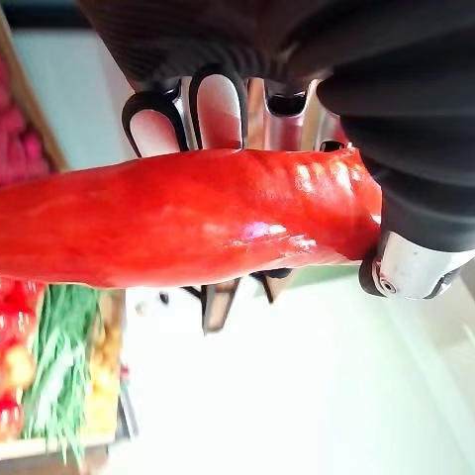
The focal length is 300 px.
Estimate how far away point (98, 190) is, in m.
0.087
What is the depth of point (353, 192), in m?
0.114
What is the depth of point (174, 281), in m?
0.101
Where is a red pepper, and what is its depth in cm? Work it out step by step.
Pixel: (205, 215)
Endpoints: (151, 159), (165, 285)
Apparent size = √((165 − 151)² + (285 − 159)²) = 127 px
Actual size ≈ 4.1 cm
Depth = focal length × actual size / apparent size = 300 × 4.1 / 127 = 9.7 cm
